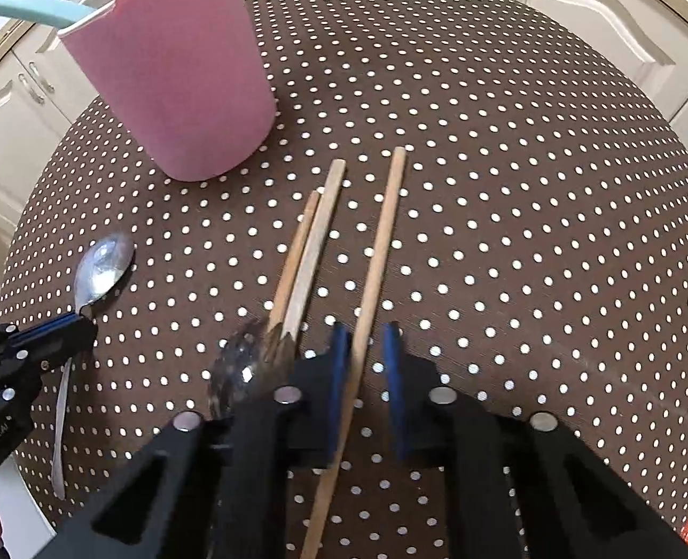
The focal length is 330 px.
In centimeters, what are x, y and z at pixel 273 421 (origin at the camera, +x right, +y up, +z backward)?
(-1.7, -3.4, -7.2)

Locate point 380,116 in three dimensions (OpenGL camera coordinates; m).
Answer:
(0.018, 0.083, -0.152)

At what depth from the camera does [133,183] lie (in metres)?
0.157

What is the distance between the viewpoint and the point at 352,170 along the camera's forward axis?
0.473ft

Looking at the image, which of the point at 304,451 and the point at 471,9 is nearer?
the point at 304,451

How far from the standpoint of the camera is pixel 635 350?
0.107 meters

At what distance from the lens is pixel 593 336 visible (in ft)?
0.367

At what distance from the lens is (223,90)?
0.115m

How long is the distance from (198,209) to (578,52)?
0.292 meters

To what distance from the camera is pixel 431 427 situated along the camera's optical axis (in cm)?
7.3

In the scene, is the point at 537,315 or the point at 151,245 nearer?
the point at 537,315

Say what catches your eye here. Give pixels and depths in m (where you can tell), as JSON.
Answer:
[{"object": "pink holder", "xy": [176, 82], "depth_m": 0.097}, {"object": "dark spork", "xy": [240, 370]}, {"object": "round table", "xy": [523, 188], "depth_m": 0.134}, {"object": "spoon", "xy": [102, 263], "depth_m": 0.142}]

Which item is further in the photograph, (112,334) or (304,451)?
(112,334)

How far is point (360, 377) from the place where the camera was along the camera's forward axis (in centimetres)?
11.5

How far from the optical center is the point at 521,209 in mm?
131

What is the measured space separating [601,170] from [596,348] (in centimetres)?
9.8

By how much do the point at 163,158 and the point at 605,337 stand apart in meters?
0.222

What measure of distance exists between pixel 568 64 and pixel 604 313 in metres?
0.181
